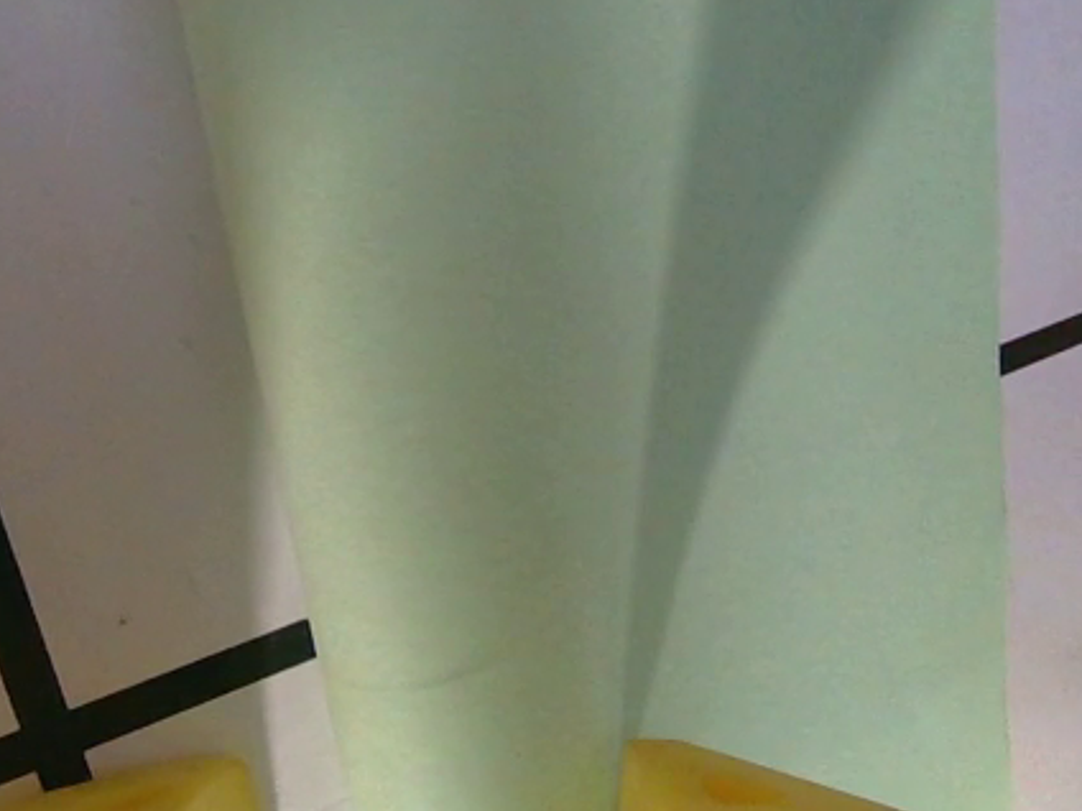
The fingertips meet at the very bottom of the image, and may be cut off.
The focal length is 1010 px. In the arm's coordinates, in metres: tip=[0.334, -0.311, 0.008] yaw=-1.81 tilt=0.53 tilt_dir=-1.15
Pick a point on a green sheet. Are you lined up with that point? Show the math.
Green sheet: pixel (608, 184)
Where the gripper would land: (413, 781)
Gap right in the image ≈ 0.019 m
Gap up in the image ≈ 0.055 m
Image right, in the arm's axes = (cos(yaw), sin(yaw)) = (cos(-1.81), sin(-1.81)) = (-0.237, -0.972)
Image up, in the arm's axes = (-sin(yaw), cos(yaw)) = (0.972, -0.237)
Move = gap right · image right + gap up · image up = 0.019 · (-0.237, -0.972) + 0.055 · (0.972, -0.237) = (0.049, -0.032) m
New position = tip + move = (0.334, -0.311) + (0.049, -0.032) = (0.383, -0.343) m
Distance to move = √(0.049² + (-0.032)²) = 0.059 m
Lined up (within 0.02 m)? 0.059 ≥ 0.02, so no
